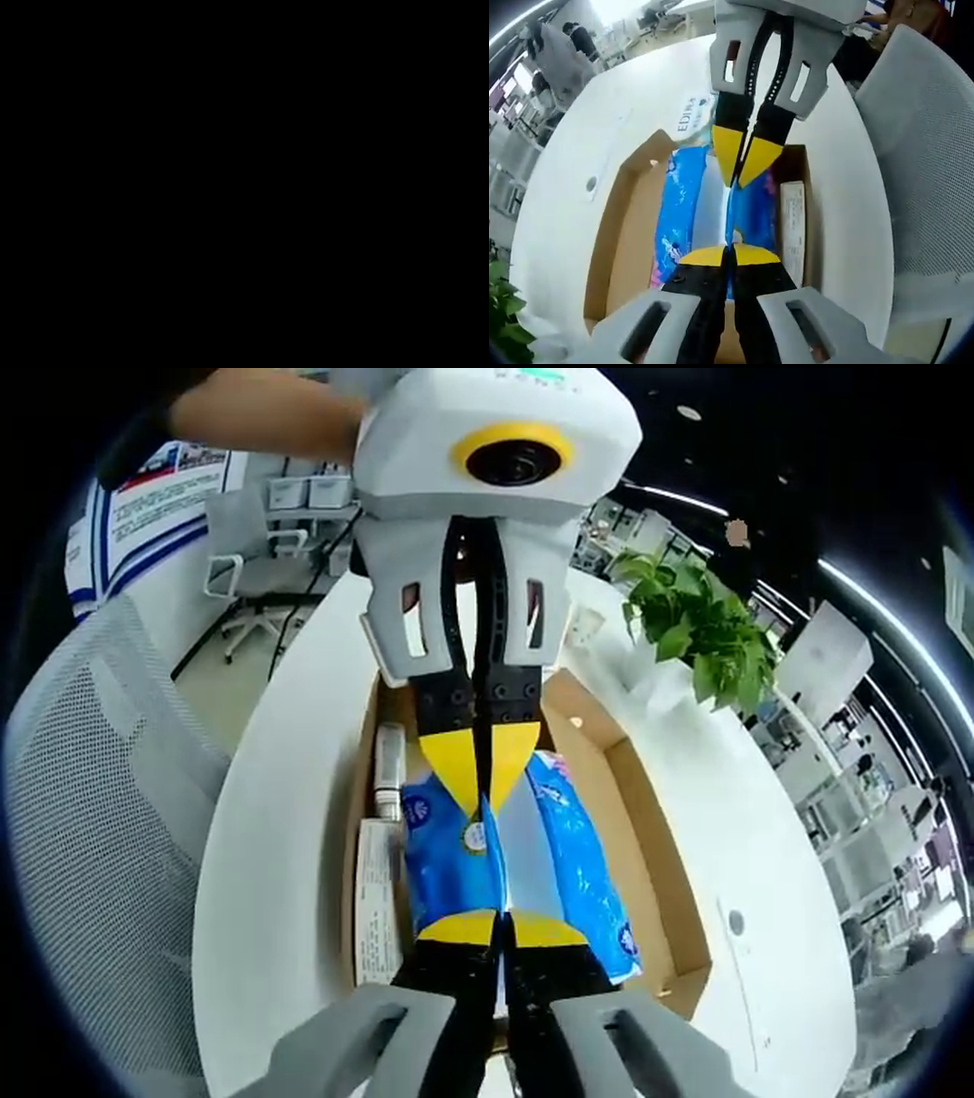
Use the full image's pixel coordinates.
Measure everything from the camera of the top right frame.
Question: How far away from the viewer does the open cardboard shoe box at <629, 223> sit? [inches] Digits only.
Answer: 11.4

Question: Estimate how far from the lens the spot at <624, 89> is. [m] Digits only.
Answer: 0.559

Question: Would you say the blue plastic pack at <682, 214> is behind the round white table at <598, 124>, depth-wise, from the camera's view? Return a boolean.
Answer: False

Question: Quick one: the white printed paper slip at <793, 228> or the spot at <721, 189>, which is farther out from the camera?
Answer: white printed paper slip at <793, 228>

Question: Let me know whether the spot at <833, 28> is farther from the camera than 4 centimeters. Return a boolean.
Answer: True

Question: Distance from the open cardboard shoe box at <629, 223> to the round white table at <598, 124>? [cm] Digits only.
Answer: 41.5

